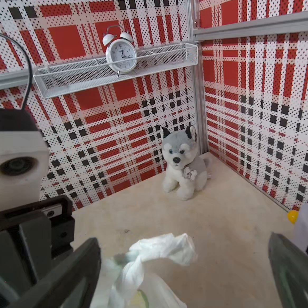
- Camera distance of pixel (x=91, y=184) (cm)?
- 74.2 cm
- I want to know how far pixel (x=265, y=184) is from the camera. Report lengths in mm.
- 573 mm
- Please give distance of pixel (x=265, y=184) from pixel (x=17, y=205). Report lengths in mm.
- 647 mm
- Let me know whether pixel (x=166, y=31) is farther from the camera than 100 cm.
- no
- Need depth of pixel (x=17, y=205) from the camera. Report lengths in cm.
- 18.4 cm
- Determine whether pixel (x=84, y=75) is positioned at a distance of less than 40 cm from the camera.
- no
